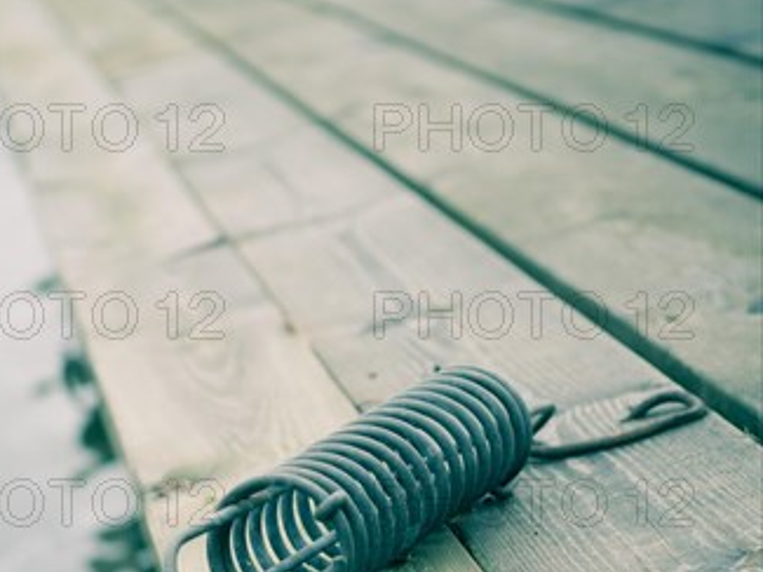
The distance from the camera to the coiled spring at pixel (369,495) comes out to sixty-three centimetres.
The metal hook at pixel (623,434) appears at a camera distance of seventy centimetres.
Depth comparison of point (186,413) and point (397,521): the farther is point (186,413).
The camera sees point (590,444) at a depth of seventy centimetres.
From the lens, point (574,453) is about seventy centimetres away.
